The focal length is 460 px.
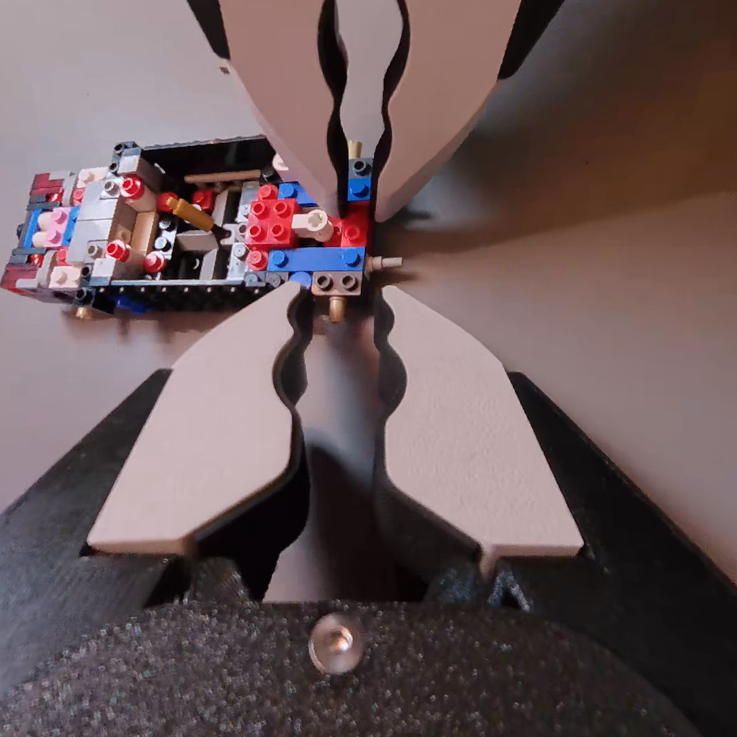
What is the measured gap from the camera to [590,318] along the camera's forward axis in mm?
134

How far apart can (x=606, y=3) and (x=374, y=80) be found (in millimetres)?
81

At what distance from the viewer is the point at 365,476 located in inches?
5.56

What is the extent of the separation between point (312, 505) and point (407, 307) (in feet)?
0.225

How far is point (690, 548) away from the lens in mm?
68

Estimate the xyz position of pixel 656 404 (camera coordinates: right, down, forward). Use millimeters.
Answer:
(75, 9, 126)

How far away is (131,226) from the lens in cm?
16.3

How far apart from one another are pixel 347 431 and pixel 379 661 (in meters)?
0.095

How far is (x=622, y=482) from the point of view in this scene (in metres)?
0.076

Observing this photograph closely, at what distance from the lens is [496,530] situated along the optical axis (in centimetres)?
6.8

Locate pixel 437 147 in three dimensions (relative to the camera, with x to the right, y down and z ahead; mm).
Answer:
(17, -57, 114)

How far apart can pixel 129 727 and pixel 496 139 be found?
0.166 m

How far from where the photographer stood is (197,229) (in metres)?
0.165

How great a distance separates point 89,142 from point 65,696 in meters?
0.229

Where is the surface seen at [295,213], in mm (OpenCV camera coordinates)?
(-25, -52, 148)

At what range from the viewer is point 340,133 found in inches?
4.87

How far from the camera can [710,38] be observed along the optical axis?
139 millimetres
